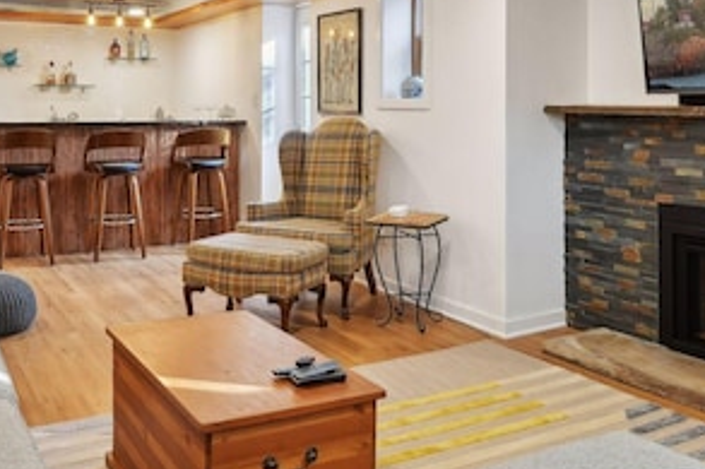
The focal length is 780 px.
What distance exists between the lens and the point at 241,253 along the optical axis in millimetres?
4230

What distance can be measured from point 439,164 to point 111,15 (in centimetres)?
435

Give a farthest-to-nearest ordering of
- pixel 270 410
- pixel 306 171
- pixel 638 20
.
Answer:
1. pixel 306 171
2. pixel 638 20
3. pixel 270 410

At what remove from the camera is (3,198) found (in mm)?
5727

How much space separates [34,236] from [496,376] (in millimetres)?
4084

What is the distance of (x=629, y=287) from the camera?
443 cm

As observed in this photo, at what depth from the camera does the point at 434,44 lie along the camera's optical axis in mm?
4758

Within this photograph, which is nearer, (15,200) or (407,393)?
(407,393)

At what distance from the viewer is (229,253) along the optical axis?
4243mm

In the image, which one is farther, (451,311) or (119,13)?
(119,13)

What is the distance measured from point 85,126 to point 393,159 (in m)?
2.62

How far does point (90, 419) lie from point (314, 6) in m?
3.81

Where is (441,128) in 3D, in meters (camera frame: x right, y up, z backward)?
(0.53, 0.66, -4.78)

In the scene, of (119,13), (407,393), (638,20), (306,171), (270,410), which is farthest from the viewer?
(119,13)

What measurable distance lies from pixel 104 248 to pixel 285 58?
2.23 metres

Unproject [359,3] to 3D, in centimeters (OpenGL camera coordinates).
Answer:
(4, 164, -538)

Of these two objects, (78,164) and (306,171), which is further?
(78,164)

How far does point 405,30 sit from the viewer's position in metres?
5.29

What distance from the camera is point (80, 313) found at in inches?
181

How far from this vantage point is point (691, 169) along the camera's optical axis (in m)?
4.04

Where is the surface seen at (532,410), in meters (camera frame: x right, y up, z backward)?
(0.73, -0.71, -3.43)

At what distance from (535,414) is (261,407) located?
1.62 m

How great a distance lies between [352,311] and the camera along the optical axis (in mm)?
4877
